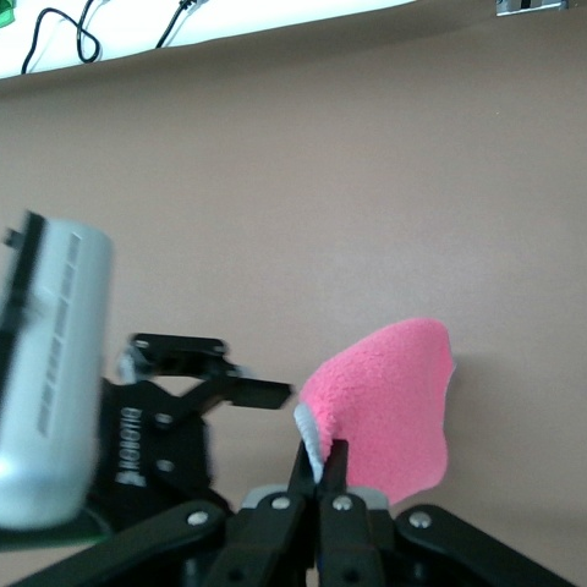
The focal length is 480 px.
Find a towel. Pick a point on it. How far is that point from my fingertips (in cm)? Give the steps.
Where the fingertips would meet: pixel (326, 467), depth ≈ 16.4 cm
Towel: pixel (385, 417), depth ≈ 17.9 cm
Ahead = object depth − fingertip depth = 17.9 − 16.4 = 1.5 cm
Right of the fingertips ≈ 2.1 cm
Down from the fingertips ≈ -1.4 cm
Straight-line distance = √(ahead² + right² + down²) = √(1.5² + 2.1² + (-1.4)²) = 2.9 cm
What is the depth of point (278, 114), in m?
0.63
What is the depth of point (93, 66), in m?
0.73
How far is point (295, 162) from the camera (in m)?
0.61
